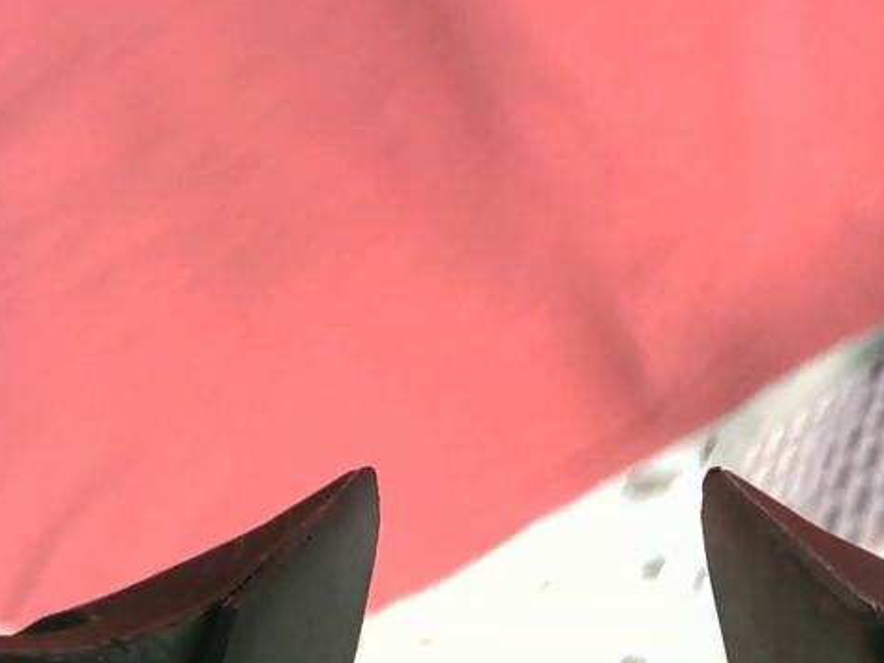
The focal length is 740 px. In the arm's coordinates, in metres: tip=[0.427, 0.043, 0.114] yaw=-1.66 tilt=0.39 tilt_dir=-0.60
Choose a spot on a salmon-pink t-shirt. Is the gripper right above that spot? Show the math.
Salmon-pink t-shirt: pixel (461, 214)
Spot straight below the gripper: (477, 287)
Offset right in the picture ≈ -0.004 m
Offset up in the picture ≈ 0.025 m
Picture right, in the arm's axes = (cos(yaw), sin(yaw)) = (cos(-1.66), sin(-1.66)) = (-0.089, -0.996)
Picture up, in the arm's axes = (-sin(yaw), cos(yaw)) = (0.996, -0.089)
Move = offset right × picture right + offset up × picture up = -0.004 × (-0.089, -0.996) + 0.025 × (0.996, -0.089) = (0.025, 0.002) m
New position = tip + move = (0.427, 0.043) + (0.025, 0.002) = (0.452, 0.045) m
Length of the move = √(0.025² + 0.002²) = 0.025 m
Lined up (within 0.02 m)? 0.025 ≥ 0.02, so no
